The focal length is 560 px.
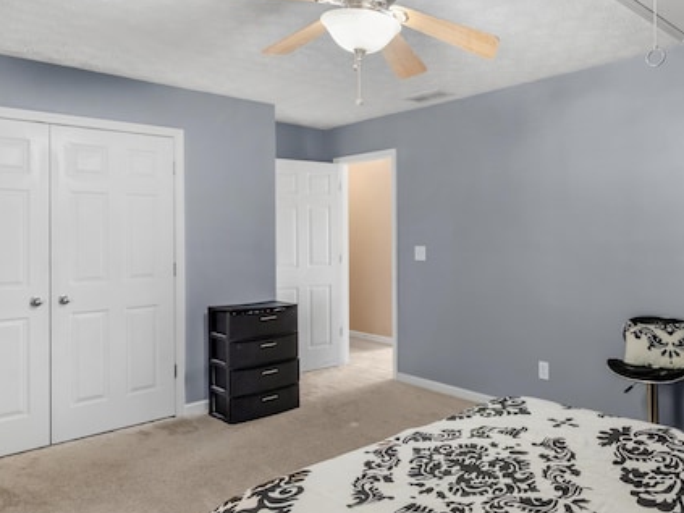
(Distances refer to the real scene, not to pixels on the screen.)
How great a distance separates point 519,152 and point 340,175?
210cm

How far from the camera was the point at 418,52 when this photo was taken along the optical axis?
333cm

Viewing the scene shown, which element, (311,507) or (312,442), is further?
(312,442)

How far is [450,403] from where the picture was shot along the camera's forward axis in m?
4.35

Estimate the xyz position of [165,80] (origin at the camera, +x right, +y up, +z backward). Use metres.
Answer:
(-1.22, 1.23, -4.01)

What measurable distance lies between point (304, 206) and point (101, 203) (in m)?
2.04

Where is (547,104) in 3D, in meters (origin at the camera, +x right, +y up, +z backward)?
(1.46, 1.08, -3.86)

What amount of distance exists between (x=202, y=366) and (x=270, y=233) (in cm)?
118

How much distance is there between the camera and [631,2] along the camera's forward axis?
8.26ft

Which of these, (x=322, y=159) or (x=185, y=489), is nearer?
(x=185, y=489)

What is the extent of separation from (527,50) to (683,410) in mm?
2354

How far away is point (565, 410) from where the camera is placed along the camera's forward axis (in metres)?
2.22

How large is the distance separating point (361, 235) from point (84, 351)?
4010 mm

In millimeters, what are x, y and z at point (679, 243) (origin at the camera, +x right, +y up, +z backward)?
(2033, 78, -3215)

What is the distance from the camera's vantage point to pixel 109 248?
395 cm

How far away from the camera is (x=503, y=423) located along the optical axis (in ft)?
6.82

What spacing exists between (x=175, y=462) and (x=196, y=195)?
191cm

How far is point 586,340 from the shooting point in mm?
3680

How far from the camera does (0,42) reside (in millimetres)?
3310

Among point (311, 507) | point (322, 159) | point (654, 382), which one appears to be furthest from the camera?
point (322, 159)

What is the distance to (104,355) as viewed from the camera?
3.95m

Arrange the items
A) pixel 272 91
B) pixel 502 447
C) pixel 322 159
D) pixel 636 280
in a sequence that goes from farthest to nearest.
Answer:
1. pixel 322 159
2. pixel 272 91
3. pixel 636 280
4. pixel 502 447
